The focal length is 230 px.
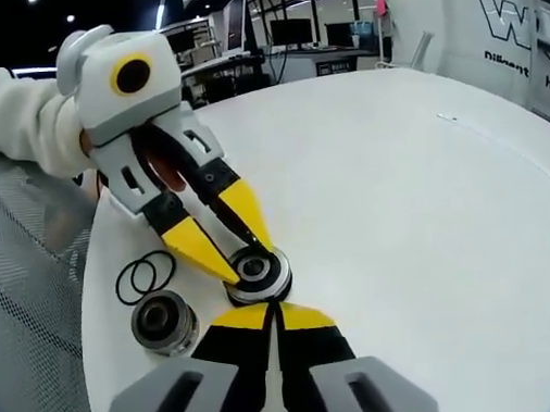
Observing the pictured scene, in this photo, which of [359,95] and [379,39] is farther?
[379,39]

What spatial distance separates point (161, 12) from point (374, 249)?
5808 millimetres

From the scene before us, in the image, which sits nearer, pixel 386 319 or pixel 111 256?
pixel 386 319

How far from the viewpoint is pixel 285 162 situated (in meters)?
0.26

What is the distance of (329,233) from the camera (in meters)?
0.17

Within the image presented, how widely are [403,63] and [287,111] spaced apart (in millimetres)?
2176

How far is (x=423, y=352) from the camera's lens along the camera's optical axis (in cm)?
8.8

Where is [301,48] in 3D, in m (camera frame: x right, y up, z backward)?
(0.335, 1.868, -2.263)

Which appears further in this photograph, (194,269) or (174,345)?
(194,269)

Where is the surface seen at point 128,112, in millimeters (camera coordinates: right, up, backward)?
(-93, 59, -117)

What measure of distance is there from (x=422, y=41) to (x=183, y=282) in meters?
2.01

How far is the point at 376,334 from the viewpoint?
0.11 metres

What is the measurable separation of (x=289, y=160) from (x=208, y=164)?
0.446 feet

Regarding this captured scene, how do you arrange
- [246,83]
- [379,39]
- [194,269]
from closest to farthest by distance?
1. [194,269]
2. [379,39]
3. [246,83]

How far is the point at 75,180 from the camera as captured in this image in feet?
1.67

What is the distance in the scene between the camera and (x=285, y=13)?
11.177 feet

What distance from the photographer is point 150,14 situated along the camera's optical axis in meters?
3.12

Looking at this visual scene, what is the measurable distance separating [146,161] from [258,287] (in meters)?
0.11

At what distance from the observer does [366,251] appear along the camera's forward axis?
0.496ft

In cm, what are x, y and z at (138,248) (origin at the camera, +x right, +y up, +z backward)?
(-12.7, -4.1, -18.6)

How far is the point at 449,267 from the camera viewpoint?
124 millimetres

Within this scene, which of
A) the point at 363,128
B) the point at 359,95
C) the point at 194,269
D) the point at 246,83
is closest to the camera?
the point at 194,269

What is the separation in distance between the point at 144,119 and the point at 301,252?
14.8cm
